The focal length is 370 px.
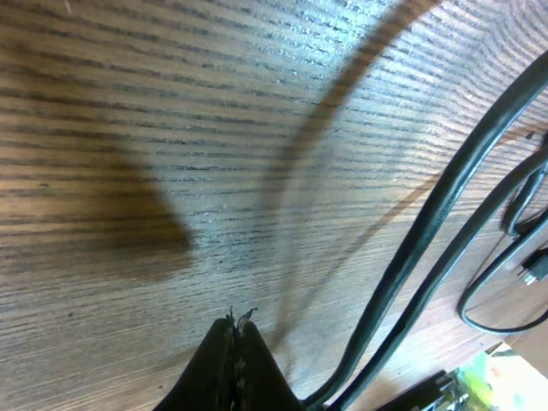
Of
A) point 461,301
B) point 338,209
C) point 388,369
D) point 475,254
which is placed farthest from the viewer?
point 388,369

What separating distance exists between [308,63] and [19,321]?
0.08 meters

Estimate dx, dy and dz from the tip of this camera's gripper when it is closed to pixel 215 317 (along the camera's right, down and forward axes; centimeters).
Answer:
(-0.9, 0.3, 2.5)

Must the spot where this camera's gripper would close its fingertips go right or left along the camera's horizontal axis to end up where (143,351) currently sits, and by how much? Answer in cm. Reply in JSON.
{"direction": "left", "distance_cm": 2.9}

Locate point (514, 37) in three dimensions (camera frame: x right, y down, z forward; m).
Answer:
(0.069, -0.049, 0.113)

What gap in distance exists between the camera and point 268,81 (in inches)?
2.90

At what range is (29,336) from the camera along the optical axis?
0.08 meters

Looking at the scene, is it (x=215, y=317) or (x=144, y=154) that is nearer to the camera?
(x=144, y=154)

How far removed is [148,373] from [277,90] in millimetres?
99

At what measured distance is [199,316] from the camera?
4.47 inches

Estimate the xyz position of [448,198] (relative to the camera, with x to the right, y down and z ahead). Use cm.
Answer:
(4.3, -0.2, 9.5)

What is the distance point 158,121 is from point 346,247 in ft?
0.30

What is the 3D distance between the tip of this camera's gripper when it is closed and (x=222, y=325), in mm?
11

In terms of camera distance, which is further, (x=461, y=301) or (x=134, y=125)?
(x=461, y=301)

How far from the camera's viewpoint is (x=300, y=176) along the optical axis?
9.8cm

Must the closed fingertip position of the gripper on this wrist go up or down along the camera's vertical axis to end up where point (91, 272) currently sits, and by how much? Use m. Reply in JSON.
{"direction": "up", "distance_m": 0.019}

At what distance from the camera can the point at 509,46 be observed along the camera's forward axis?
0.377 feet

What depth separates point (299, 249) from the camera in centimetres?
12.1

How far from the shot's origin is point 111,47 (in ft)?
0.17

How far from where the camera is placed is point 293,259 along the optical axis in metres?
0.12

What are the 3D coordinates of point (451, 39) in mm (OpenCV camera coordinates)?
(44, -42, 97)

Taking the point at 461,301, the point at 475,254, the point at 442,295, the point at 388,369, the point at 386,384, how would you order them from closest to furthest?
the point at 475,254 → the point at 442,295 → the point at 461,301 → the point at 388,369 → the point at 386,384

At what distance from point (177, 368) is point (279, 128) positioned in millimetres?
93

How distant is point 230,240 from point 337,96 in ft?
0.15

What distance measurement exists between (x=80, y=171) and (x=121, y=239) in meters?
0.02

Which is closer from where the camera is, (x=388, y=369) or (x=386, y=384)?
(x=388, y=369)

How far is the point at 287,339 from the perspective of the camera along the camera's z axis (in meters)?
0.17
